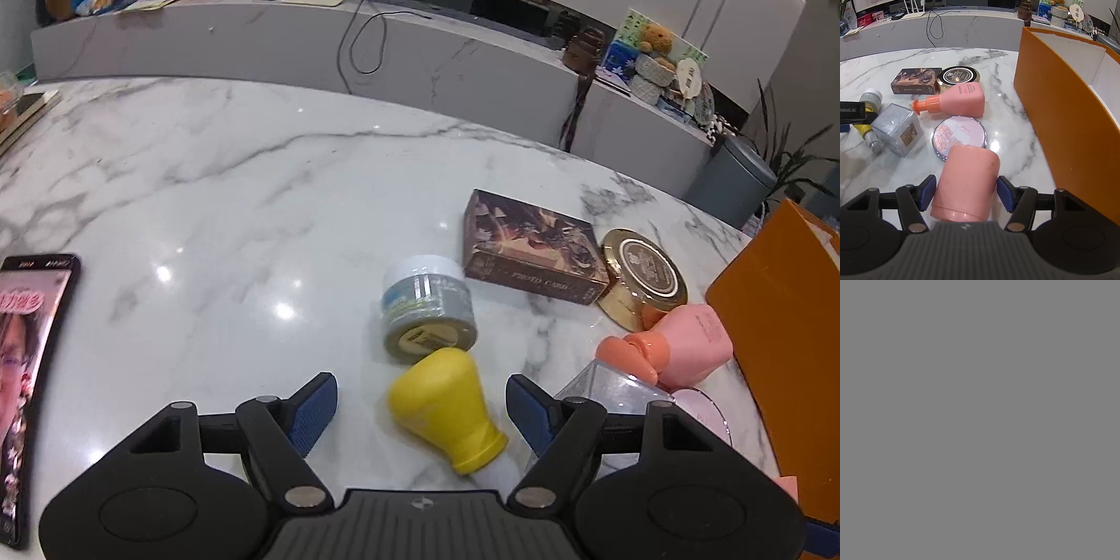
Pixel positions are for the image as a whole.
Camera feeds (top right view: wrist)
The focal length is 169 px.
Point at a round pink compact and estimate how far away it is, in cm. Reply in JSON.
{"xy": [959, 135], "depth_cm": 21.5}
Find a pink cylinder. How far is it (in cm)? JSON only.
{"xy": [968, 183], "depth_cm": 10.7}
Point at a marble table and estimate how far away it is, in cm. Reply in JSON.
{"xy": [857, 158], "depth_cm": 21.2}
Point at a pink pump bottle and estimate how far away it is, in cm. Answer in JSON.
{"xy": [956, 99], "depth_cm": 22.1}
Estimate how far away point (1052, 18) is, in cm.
95.1
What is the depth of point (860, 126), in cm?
21.5
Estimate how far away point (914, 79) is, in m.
0.278
